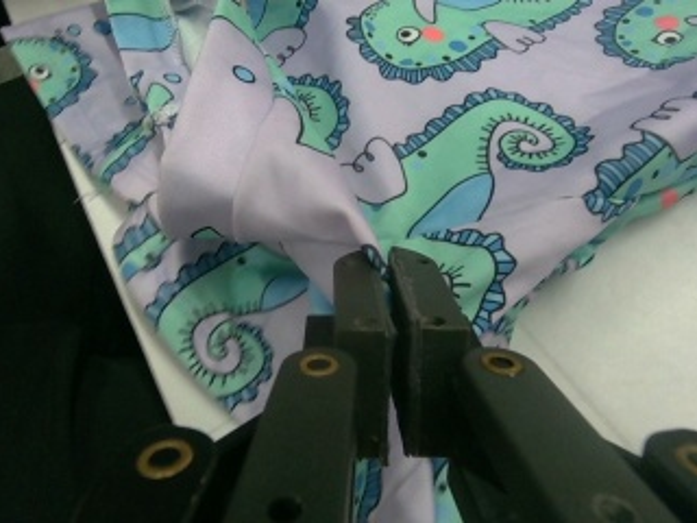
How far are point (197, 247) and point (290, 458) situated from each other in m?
0.109

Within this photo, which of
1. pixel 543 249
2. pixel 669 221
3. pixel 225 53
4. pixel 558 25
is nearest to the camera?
pixel 543 249

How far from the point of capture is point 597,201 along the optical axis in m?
0.112

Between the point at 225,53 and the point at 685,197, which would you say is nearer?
the point at 225,53

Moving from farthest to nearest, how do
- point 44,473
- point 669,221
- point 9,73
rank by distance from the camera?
point 9,73
point 44,473
point 669,221

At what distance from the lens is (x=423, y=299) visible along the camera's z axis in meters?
0.084

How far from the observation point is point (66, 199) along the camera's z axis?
309mm

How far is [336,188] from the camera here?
0.111 metres

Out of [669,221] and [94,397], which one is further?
[94,397]

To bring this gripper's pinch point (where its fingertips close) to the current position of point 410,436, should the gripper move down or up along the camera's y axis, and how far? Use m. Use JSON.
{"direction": "down", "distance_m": 0.022}

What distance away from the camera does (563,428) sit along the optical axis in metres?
0.057

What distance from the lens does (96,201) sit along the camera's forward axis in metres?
0.188

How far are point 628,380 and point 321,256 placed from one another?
0.101 meters

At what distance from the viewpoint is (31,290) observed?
279 mm

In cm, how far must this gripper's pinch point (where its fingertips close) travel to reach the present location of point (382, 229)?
2.9

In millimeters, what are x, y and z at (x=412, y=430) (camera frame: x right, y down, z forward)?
(10, 27, 77)

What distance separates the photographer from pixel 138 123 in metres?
0.205

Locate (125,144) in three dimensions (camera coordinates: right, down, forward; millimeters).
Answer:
(-89, -46, 186)

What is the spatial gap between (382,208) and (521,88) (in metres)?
0.071

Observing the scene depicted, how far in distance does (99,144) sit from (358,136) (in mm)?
118

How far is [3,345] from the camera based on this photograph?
0.256 meters

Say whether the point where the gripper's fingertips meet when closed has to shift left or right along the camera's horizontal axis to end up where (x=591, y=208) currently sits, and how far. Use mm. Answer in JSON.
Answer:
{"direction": "right", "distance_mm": 51}

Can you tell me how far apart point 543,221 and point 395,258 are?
38 mm

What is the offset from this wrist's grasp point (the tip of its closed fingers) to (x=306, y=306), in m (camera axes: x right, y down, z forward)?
(-0.019, 0.007, 0.028)

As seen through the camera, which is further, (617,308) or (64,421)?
(64,421)

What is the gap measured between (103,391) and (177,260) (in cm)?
17.1

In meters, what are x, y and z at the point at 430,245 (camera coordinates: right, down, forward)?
(0.021, -0.004, 0.125)
